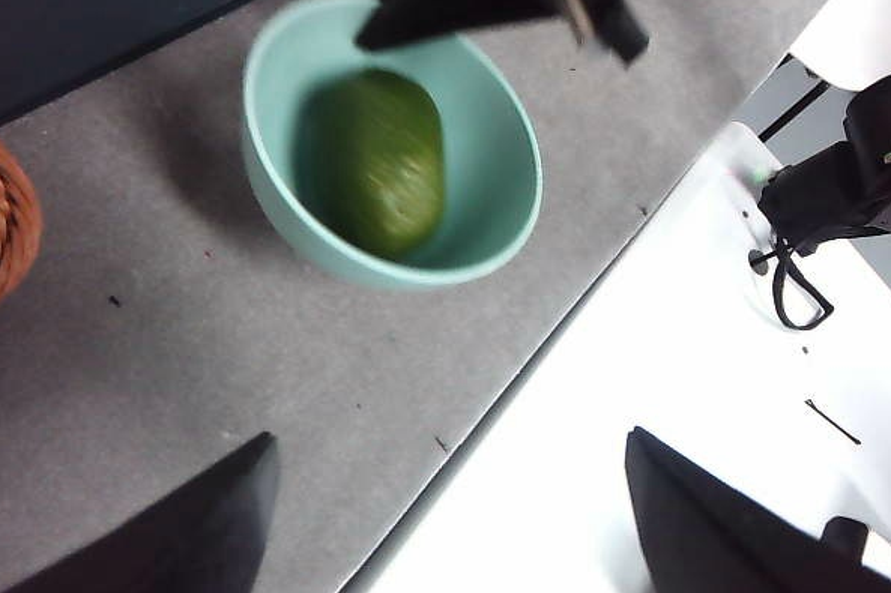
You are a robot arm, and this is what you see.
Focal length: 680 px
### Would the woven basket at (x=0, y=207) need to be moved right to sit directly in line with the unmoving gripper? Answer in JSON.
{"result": true}

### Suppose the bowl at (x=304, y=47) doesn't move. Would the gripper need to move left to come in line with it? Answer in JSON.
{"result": true}

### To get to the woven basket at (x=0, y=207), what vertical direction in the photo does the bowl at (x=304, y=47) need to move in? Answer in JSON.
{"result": "down"}

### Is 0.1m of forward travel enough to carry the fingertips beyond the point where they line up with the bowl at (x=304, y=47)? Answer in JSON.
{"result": false}

